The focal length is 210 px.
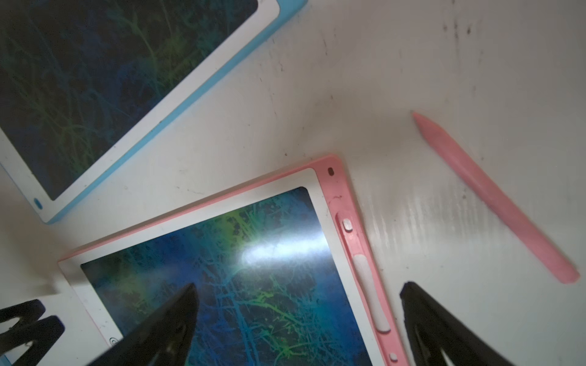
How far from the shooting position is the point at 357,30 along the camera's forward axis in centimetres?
10.4

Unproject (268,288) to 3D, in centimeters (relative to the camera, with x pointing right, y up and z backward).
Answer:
(-1.9, -7.4, -15.1)

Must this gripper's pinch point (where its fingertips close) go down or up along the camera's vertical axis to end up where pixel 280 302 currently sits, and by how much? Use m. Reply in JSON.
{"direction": "down", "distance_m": 0.034}

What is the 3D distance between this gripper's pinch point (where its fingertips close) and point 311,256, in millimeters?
44

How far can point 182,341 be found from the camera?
0.280ft

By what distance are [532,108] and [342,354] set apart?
0.179 meters

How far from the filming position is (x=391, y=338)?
0.140 m

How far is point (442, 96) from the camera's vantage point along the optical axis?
103mm

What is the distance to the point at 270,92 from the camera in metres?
0.120

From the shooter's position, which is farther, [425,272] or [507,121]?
[425,272]

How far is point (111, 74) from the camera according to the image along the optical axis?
0.448 ft

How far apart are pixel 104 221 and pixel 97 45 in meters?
0.124

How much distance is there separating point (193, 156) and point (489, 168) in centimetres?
17.4

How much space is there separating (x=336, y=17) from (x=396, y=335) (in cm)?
18.5

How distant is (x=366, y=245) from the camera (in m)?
0.129

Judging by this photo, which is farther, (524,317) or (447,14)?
(524,317)

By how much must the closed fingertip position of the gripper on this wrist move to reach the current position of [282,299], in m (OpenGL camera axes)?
(-0.010, -0.031, -0.056)

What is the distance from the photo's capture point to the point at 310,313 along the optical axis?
0.149 metres

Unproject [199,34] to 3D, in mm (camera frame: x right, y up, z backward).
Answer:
(-56, 80, -119)

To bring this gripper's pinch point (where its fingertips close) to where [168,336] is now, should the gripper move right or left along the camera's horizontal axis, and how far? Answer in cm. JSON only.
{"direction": "left", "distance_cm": 4.9}

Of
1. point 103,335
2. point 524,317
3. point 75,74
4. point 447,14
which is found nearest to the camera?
point 447,14

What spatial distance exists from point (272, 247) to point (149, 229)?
101mm

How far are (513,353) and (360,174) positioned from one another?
14.1 cm

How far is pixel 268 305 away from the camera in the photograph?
15.5 centimetres

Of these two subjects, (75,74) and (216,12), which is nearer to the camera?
(216,12)

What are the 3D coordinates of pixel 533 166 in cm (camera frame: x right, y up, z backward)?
(11.9, 0.6, -10.2)

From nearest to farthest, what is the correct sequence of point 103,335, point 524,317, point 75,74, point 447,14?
point 447,14
point 524,317
point 75,74
point 103,335
